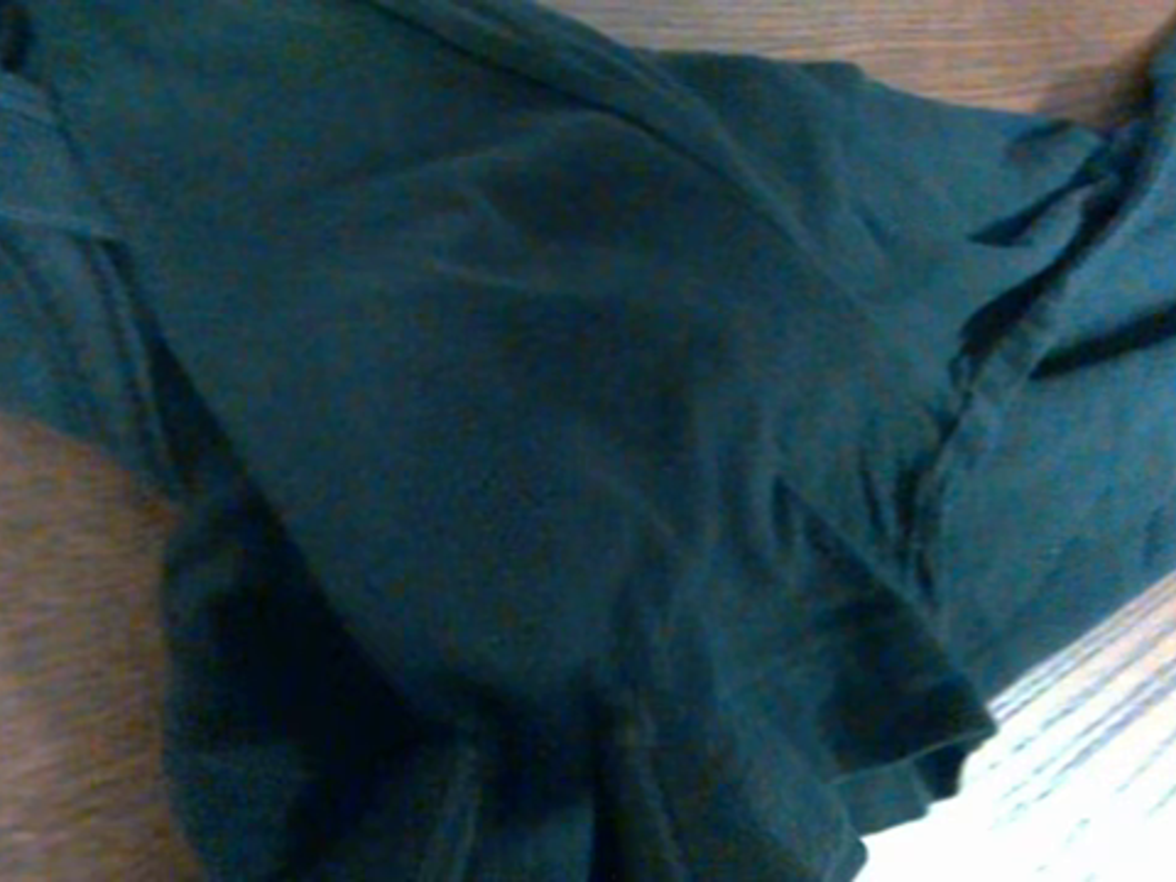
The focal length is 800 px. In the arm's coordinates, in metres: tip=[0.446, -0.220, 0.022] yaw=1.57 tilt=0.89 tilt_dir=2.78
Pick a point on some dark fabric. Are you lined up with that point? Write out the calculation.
Dark fabric: at (689, 383)
Going straight down, the gripper lands at: (488, 726)
Offset right in the image ≈ 0.036 m
Offset up in the image ≈ 0.061 m
Image right, in the arm's axes = (cos(yaw), sin(yaw)) = (cos(1.57), sin(1.57)) = (0.001, 1.000)
Image up, in the arm's axes = (-sin(yaw), cos(yaw)) = (-1.000, 0.001)
Move = offset right × image right + offset up × image up = 0.036 × (0.001, 1.000) + 0.061 × (-1.000, 0.001) = (-0.061, 0.036) m
Target = tip + move = (0.446, -0.220) + (-0.061, 0.036) = (0.385, -0.184) m
Length of the move = √((-0.061)² + 0.036²) = 0.071 m
Lined up (within 0.02 m)? 0.071 ≥ 0.02, so no
